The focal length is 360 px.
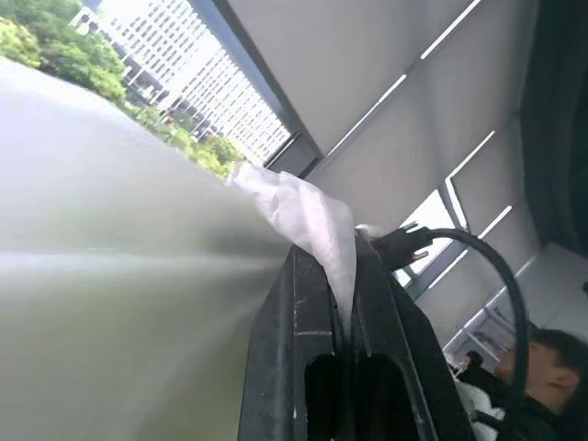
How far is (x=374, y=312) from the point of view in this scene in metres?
0.065

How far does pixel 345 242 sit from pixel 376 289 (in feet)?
0.044

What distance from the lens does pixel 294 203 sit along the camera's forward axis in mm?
87

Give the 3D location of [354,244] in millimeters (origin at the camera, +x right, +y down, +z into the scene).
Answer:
(13, 5, 79)

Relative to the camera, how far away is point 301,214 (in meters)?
0.085

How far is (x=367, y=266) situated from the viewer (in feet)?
0.243

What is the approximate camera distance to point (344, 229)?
8.2cm

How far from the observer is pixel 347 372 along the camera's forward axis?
6.3 cm

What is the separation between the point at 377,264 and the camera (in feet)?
0.245

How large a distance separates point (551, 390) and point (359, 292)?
1.136 metres

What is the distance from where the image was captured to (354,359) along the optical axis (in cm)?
6.2

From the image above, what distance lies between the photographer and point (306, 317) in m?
0.066

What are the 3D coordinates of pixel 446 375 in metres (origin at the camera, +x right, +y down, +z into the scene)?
(0.026, 0.026, 0.060)

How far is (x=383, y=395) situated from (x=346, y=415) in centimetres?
1.0

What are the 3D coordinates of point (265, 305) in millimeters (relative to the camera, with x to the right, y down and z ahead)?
(-6, 18, 76)
